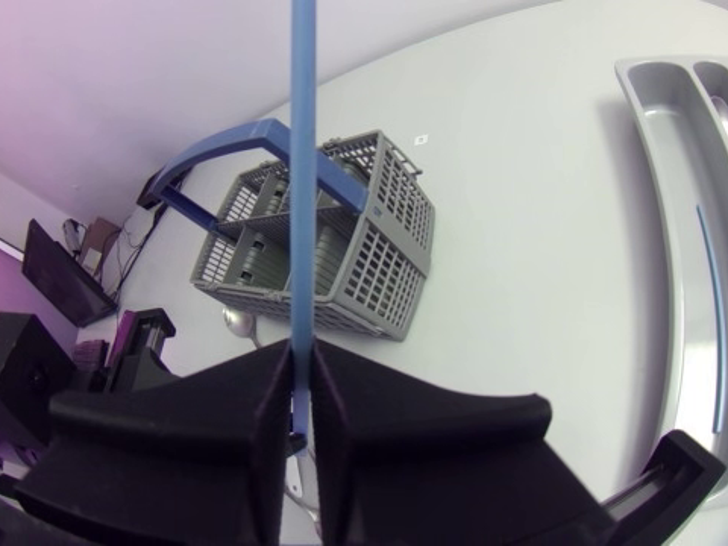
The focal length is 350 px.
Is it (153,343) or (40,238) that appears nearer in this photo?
(153,343)

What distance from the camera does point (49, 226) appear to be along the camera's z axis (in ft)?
5.76

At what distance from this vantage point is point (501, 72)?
0.38m

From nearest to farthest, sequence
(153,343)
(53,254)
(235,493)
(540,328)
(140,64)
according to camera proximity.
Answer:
(235,493)
(153,343)
(540,328)
(140,64)
(53,254)

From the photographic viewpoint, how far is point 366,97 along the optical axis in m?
0.53

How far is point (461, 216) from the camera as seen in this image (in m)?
0.33

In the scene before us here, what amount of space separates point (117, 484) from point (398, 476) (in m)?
0.04

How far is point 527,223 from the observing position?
0.29 meters

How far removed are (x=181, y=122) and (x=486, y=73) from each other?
858 mm

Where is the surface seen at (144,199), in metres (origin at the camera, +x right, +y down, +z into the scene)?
(-0.768, -0.259, 1.022)

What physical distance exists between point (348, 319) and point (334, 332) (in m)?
0.12

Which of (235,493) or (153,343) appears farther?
(153,343)

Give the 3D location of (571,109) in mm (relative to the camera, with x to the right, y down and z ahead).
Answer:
(233, -168, 295)

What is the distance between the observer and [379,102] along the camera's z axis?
0.50m

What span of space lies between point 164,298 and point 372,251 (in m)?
0.60

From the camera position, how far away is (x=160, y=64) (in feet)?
2.06

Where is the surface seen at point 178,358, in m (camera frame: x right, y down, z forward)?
(-0.315, 0.154, 0.521)

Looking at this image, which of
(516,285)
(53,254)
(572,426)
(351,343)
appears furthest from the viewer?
(53,254)

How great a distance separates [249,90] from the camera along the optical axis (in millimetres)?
709

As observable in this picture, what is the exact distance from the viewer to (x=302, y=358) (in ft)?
0.30

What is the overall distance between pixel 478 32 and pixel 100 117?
116.4cm

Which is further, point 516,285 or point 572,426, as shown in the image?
point 516,285

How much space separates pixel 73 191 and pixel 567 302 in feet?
7.51
